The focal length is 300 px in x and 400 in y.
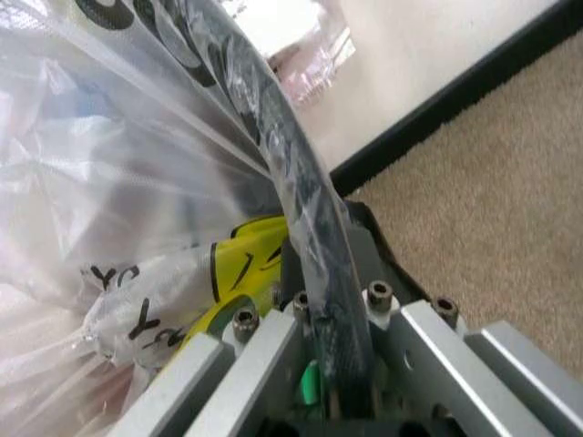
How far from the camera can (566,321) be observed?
30.1cm

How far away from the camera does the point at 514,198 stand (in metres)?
0.371

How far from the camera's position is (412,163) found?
18.27 inches

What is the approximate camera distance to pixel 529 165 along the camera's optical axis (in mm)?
378

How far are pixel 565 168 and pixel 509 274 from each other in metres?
0.124

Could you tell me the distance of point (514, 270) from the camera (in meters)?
0.340

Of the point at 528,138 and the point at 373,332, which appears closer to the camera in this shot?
the point at 373,332

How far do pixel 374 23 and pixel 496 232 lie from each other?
246mm

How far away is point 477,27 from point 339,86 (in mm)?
190

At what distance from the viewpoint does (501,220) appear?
36.9 cm

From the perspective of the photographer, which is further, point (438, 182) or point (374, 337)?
point (438, 182)

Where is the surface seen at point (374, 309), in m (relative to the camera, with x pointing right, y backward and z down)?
(0.027, -0.093, 0.021)

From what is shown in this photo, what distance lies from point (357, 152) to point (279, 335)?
1.368ft

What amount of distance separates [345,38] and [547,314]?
30.1 centimetres

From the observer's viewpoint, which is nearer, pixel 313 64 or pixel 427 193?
pixel 313 64

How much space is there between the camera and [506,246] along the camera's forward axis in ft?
1.164

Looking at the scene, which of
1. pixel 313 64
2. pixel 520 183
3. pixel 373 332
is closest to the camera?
pixel 373 332

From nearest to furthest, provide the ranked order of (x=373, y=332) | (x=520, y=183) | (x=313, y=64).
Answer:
(x=373, y=332) < (x=313, y=64) < (x=520, y=183)

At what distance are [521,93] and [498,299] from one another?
9.34 inches

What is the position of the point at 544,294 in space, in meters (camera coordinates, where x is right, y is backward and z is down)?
(0.275, -0.318, 0.060)

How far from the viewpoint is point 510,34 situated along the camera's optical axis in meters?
0.407

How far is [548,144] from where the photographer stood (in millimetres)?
377

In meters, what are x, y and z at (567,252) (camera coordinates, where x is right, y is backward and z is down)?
(0.305, -0.323, 0.027)
